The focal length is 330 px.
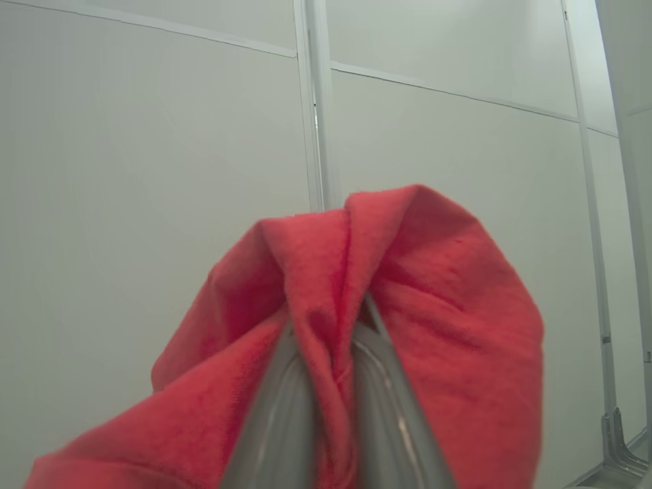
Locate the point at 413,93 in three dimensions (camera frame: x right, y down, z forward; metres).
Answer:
(0.206, -0.357, 0.777)

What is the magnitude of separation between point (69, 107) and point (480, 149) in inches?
34.55

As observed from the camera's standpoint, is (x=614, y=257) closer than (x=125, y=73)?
No

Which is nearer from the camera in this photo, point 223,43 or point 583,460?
point 223,43

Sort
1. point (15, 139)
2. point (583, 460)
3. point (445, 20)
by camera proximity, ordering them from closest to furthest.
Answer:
1. point (15, 139)
2. point (445, 20)
3. point (583, 460)

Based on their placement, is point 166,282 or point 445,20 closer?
point 166,282

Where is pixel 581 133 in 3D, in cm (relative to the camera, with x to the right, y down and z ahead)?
(88.5, -38.5, 110.5)

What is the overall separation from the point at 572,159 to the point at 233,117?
3.594ft

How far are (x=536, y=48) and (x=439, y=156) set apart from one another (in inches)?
24.44

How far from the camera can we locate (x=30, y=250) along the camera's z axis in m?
0.457

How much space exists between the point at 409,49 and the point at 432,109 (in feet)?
0.497

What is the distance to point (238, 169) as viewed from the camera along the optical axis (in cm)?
60.4

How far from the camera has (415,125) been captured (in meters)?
0.778

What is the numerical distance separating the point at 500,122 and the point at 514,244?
0.345m

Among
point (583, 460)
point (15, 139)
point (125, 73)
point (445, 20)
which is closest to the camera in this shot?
point (15, 139)

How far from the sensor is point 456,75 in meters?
0.849

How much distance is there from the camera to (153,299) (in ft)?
1.741

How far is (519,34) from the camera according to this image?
98.5cm

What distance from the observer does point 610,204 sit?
106.9cm

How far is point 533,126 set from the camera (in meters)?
0.978

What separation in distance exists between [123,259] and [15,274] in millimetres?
129

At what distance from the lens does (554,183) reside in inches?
39.94

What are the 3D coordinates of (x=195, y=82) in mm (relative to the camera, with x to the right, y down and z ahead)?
(-224, -279, 574)
